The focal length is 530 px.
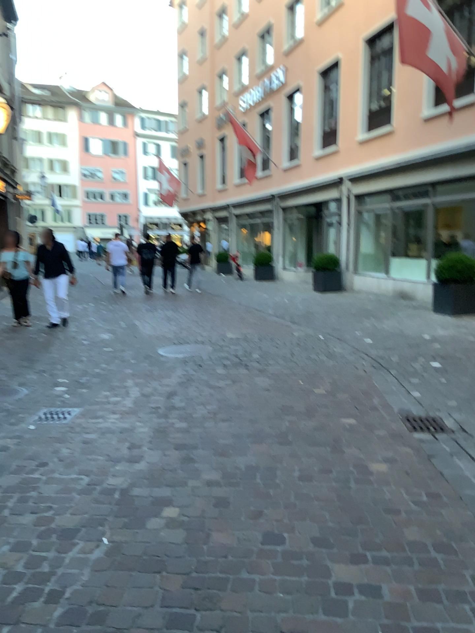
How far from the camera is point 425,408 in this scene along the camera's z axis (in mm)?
4312

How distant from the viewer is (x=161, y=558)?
2.21 metres

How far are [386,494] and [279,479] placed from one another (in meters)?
0.58

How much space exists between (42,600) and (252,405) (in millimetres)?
2518

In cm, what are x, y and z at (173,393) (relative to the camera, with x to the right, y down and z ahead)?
(-56, 74, 463)

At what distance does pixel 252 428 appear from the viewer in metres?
3.83

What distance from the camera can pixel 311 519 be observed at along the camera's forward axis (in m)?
2.55

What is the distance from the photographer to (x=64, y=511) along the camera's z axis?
8.58 feet

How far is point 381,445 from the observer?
11.7 feet

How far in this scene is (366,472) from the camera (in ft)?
10.2

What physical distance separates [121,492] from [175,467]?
1.34 ft

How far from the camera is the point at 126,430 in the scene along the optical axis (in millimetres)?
3777

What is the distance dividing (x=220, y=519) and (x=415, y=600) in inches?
38.0

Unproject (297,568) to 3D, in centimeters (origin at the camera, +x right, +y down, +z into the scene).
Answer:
(24, 105, 213)

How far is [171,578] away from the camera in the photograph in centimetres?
206

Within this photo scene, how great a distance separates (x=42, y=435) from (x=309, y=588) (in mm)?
2416

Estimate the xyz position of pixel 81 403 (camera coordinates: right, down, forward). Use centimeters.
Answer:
(-132, 80, 449)
